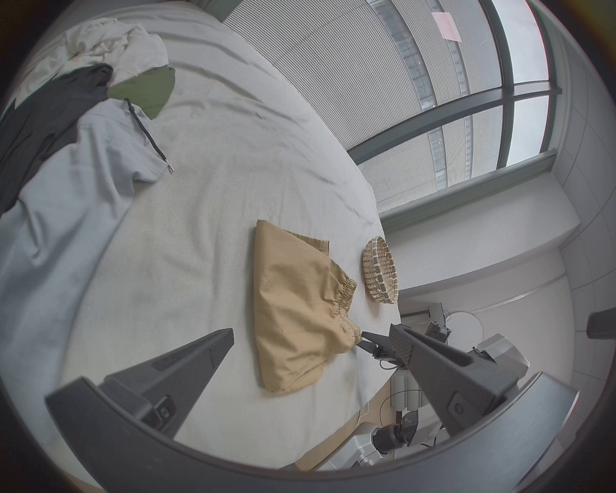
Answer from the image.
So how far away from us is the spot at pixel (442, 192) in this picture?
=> ~1416 millimetres
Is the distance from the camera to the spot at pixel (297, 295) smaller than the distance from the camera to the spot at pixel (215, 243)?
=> No
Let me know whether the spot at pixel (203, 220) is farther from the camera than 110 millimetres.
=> Yes
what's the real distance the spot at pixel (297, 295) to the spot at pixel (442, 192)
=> ~1961 millimetres
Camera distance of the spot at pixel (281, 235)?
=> ~275 millimetres
